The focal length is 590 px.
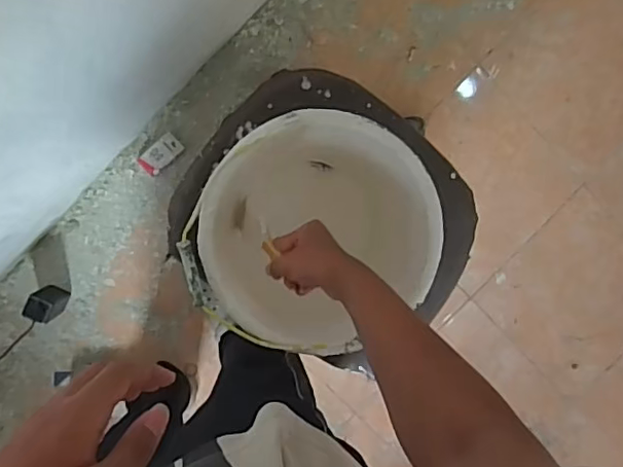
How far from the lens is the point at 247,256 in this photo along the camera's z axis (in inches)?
31.34

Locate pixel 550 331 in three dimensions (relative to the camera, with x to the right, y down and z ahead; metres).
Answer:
(0.578, 0.237, 1.417)

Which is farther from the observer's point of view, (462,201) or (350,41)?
(350,41)

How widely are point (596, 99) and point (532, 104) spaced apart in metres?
0.15

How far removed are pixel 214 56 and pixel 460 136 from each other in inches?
22.78

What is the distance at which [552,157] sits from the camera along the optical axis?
4.535ft

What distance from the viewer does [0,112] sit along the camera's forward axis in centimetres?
62.6

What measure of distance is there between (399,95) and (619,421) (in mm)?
967

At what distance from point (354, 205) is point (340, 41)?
1.969ft

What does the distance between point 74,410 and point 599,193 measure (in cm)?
134.8

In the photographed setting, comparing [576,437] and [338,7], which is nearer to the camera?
[338,7]

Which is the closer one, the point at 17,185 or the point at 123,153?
the point at 17,185

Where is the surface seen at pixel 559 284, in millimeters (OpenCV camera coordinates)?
(594, 122, 1403)

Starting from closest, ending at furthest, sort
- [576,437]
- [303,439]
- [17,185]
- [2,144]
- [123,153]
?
[303,439]
[2,144]
[17,185]
[123,153]
[576,437]

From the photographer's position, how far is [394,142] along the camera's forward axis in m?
0.69

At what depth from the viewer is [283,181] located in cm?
88.5

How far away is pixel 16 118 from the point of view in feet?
2.24

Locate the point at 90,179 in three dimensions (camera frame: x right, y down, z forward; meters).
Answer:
(-0.454, -0.111, 1.206)

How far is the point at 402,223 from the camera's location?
73.6 cm

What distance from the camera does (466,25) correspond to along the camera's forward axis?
132.7 cm

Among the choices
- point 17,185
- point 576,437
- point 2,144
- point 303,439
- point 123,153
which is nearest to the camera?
point 303,439

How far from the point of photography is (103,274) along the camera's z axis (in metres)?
1.29

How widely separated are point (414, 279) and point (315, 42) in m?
0.77
